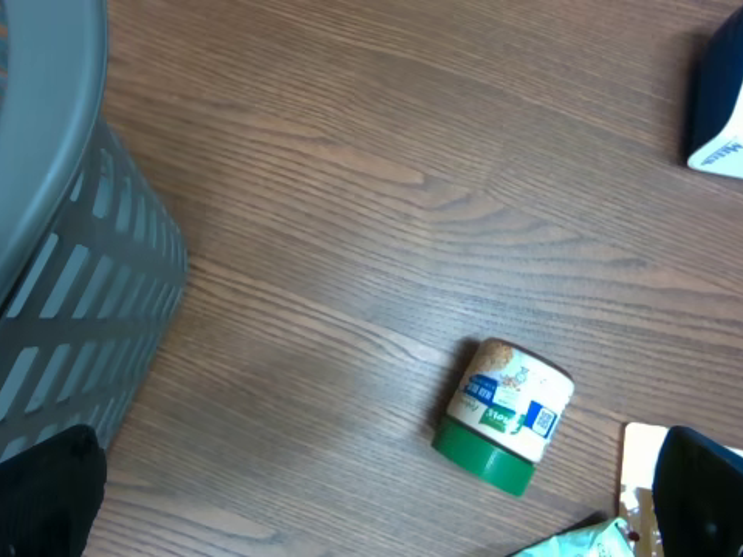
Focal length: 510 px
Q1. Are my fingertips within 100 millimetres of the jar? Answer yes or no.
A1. No.

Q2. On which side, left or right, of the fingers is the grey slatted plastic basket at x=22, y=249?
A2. Should be left.

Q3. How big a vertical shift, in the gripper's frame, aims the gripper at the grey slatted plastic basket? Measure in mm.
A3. That's 34 millimetres up, gripper frame.

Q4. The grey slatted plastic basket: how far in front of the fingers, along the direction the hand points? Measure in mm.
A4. The grey slatted plastic basket: 20 millimetres.

